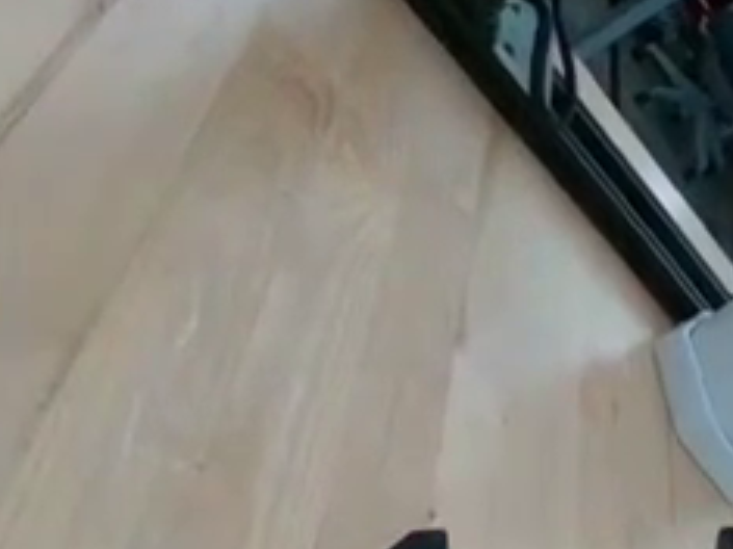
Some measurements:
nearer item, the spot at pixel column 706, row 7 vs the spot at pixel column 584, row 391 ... spot at pixel column 584, row 391
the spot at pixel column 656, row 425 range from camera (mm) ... 555
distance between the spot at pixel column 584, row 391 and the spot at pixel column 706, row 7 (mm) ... 3604
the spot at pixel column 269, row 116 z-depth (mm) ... 405
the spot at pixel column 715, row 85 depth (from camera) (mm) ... 3801
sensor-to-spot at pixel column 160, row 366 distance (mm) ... 298
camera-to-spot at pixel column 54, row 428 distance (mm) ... 261
